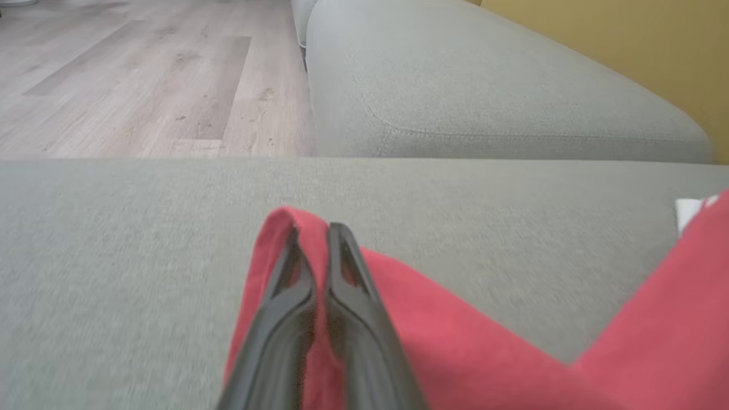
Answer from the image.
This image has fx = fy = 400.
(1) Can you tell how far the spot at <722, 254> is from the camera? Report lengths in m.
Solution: 0.243 meters.
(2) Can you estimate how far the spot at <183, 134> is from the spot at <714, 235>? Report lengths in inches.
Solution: 45.5 inches.
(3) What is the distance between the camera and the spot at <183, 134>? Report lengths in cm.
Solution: 111.8 centimeters.
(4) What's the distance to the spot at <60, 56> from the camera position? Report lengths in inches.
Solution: 60.8 inches.
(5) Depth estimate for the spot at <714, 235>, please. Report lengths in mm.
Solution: 256 millimeters.
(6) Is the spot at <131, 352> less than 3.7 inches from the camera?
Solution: No.
